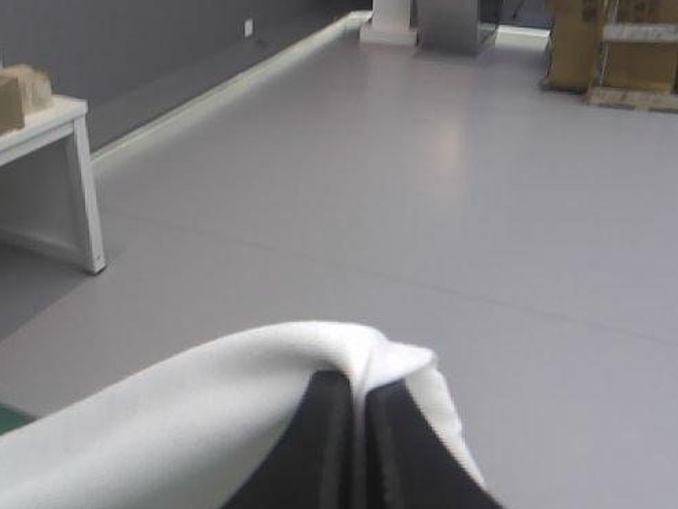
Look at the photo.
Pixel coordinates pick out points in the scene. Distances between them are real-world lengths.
Please compute the straight-line distance between the point at <469, 483> and the point at <406, 436>.
=> about 0.5in
What's the depth of the point at <407, 423> in this frame?
=> about 3.8in
Estimate the distance that separates the point at <248, 505> and the point at <62, 24>.
=> about 127.7in
